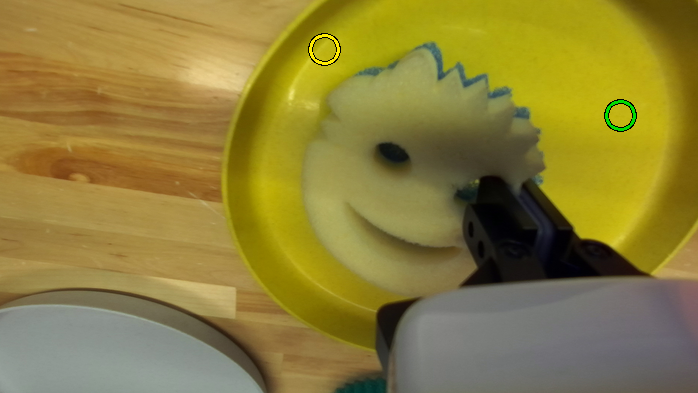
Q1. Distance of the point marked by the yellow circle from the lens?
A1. Close to 7.0 inches.

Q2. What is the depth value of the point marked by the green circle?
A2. Roughly 7.6 inches from the viewpoint.

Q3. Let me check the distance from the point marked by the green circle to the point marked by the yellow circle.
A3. approx 5.9 inches

